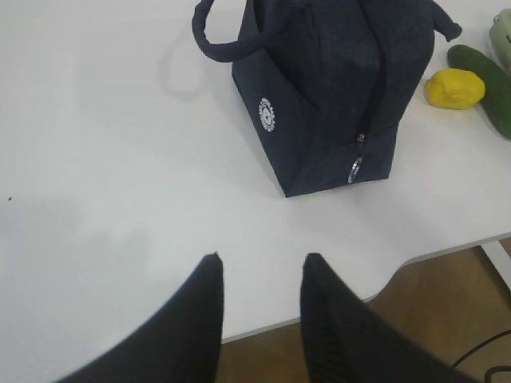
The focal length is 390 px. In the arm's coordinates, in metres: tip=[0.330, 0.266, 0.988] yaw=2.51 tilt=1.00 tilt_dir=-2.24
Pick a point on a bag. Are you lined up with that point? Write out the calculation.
Bag: at (327, 71)
Spot straight below the gripper: below the image
Offset right in the image ≈ 0.059 m
Offset up in the image ≈ 0.211 m
Image right, in the arm's axes = (cos(yaw), sin(yaw)) = (cos(2.51), sin(2.51)) = (-0.807, 0.590)
Image up, in the arm's axes = (-sin(yaw), cos(yaw)) = (-0.590, -0.807)
Move = offset right × image right + offset up × image up = 0.059 × (-0.807, 0.590) + 0.211 × (-0.590, -0.807) = (-0.172, -0.135) m
New position = tip + move = (0.330, 0.266) + (-0.172, -0.135) = (0.158, 0.131) m
Length of the move = √((-0.172)² + (-0.135)²) = 0.219 m
Lined up (within 0.02 m)? 0.219 ≥ 0.02, so no
